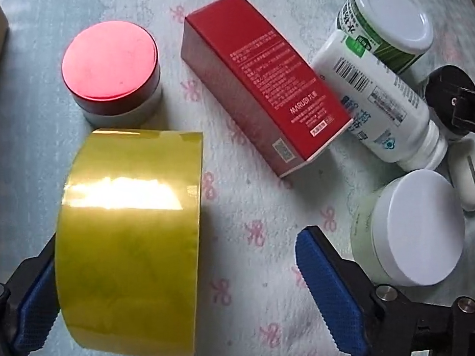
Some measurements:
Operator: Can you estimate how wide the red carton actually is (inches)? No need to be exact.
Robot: ~2 inches
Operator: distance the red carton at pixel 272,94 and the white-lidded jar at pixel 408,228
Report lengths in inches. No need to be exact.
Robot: ~4 inches
